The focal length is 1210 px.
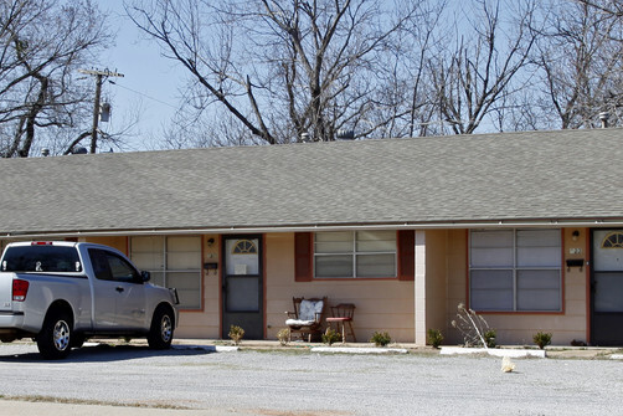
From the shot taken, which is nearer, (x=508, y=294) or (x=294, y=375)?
(x=294, y=375)

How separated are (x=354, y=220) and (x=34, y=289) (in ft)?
23.7

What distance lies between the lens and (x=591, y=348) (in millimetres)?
23257

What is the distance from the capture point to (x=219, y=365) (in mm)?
19641

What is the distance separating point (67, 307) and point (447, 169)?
10.1m

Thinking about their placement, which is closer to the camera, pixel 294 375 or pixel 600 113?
pixel 294 375

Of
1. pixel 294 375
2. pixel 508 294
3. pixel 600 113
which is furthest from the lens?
pixel 600 113

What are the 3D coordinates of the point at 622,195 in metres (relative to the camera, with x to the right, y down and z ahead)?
(5.97, -0.23, 23.56)

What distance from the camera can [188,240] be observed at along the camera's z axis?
2684cm

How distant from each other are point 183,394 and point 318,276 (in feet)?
35.1

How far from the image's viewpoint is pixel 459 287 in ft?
81.4

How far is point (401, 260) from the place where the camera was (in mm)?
24802

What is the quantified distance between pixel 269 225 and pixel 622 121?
61.2 ft

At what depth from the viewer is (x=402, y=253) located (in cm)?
2481

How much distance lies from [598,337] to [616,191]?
9.33 feet

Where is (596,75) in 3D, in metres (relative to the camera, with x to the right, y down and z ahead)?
(10.12, -4.71, 43.71)

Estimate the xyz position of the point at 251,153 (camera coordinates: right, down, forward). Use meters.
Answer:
(-1.54, -1.39, 30.99)

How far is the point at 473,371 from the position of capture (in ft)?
62.5

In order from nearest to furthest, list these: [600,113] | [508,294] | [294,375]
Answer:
[294,375] → [508,294] → [600,113]

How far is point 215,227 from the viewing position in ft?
82.8

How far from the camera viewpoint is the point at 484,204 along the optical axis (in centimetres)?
2422

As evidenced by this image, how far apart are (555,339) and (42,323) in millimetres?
10074
